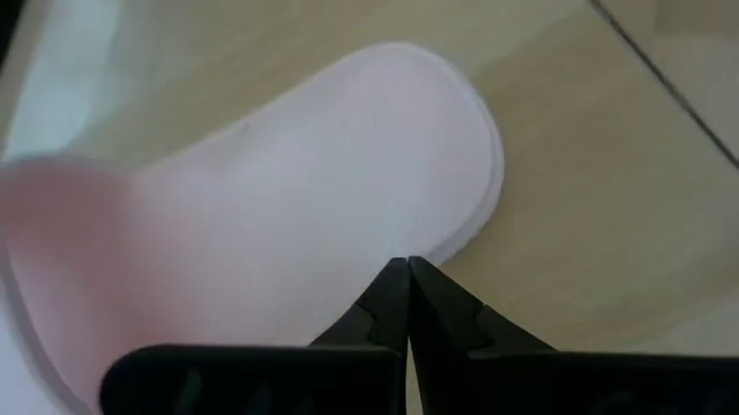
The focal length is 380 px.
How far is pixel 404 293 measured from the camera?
0.081m

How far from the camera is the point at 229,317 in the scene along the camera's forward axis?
18.5cm

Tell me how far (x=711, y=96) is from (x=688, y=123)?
0.043 ft

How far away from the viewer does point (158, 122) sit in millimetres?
240

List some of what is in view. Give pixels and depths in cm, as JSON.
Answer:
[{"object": "sole", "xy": [455, 235], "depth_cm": 15.3}]

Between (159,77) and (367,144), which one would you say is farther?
(159,77)

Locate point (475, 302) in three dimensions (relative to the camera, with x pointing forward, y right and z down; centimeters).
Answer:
(7.6, 2.1, 1.9)

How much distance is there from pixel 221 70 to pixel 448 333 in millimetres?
230

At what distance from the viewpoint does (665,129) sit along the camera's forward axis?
136 millimetres

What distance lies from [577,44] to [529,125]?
0.039 metres

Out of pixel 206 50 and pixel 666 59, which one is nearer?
pixel 666 59

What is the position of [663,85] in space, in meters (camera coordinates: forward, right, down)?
(0.140, 0.110, -0.048)

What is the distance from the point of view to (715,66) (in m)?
0.137

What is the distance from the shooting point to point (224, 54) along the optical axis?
23.7 centimetres

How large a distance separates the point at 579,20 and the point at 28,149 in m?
0.355

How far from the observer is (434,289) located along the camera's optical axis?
82mm

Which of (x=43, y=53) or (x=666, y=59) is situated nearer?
(x=666, y=59)

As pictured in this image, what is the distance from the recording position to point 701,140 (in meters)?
0.132
